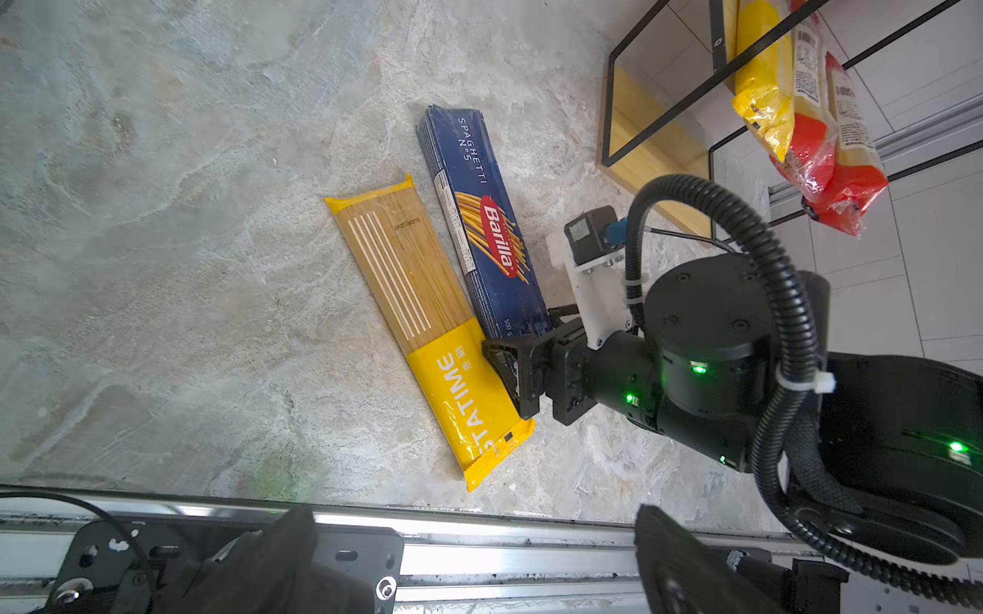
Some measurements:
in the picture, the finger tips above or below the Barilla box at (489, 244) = below
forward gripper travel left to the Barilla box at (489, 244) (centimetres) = 28.0
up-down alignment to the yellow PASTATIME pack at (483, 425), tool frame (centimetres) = down: 13.4
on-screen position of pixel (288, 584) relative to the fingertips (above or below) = below
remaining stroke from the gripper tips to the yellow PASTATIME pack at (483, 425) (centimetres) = 17.8
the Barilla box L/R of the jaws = right
